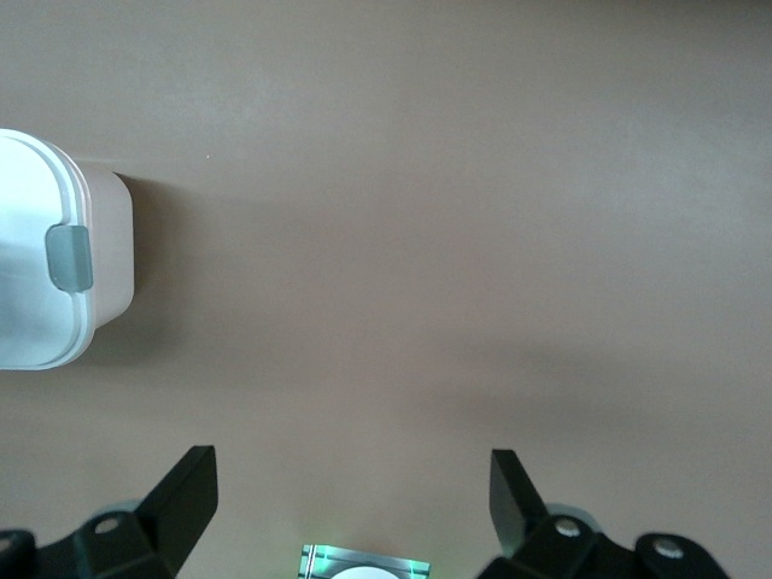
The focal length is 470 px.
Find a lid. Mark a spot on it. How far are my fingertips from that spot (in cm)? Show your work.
Where the fingertips would meet: pixel (358, 461), depth ≈ 16.4 cm
Lid: pixel (46, 278), depth ≈ 45.2 cm
Forward = object depth − fingertip depth = 45.2 − 16.4 = 28.8 cm
Right of the fingertips ≈ -32.4 cm
Down from the fingertips ≈ -7.3 cm
Distance = √(forward² + right² + down²) = √(28.8² + (-32.4)² + (-7.3)²) = 44.0 cm
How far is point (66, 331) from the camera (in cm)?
46.7
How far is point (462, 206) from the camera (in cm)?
59.3
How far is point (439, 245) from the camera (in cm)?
60.3
